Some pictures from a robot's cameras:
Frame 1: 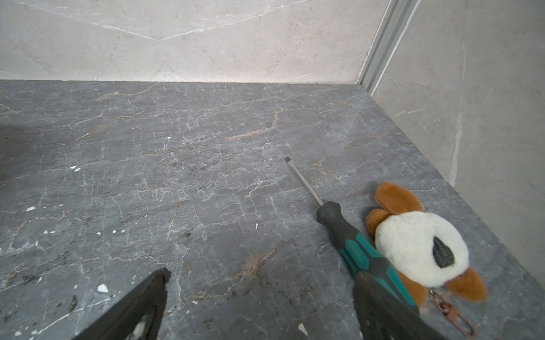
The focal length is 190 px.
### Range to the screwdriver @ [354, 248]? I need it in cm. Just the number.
16.7

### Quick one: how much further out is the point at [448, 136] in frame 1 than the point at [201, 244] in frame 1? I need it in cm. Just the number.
14.1

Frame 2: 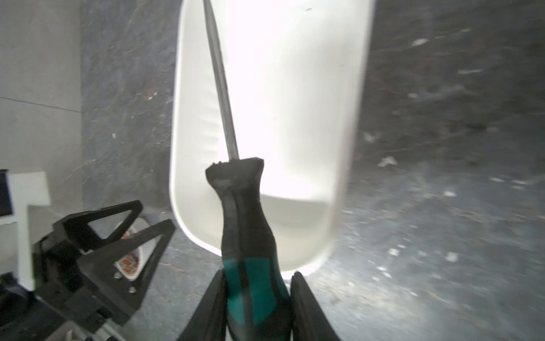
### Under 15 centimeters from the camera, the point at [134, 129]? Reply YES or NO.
NO.

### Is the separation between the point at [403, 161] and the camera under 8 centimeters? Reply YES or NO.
NO.

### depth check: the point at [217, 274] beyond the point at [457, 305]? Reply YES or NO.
NO.

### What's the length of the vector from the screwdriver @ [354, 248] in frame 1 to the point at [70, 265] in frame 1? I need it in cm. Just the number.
24.4

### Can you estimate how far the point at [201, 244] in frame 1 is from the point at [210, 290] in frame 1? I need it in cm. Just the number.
4.0

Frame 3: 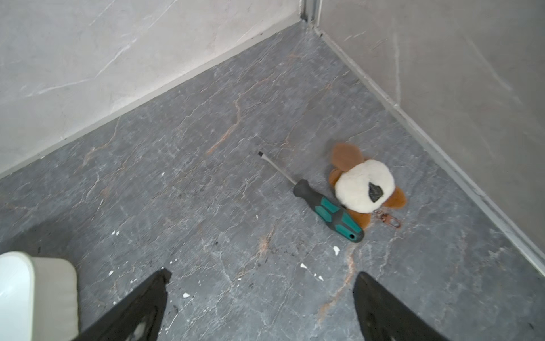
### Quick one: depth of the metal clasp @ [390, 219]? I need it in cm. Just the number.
26.0

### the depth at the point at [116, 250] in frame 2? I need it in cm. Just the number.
16.6

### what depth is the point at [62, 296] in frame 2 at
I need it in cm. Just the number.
15.0

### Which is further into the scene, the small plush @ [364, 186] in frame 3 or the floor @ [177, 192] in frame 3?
floor

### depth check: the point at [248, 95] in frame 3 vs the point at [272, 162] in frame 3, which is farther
point at [248, 95] in frame 3

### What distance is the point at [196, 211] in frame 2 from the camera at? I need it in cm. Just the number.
20.7

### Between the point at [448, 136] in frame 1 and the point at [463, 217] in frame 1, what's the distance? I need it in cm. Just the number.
16.0

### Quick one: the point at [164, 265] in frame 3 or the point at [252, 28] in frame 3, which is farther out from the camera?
point at [252, 28] in frame 3

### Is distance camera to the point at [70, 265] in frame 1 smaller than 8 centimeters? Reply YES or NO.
NO.

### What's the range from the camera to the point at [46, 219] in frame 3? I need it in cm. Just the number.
32.7

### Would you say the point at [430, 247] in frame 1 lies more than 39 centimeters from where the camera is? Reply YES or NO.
NO.

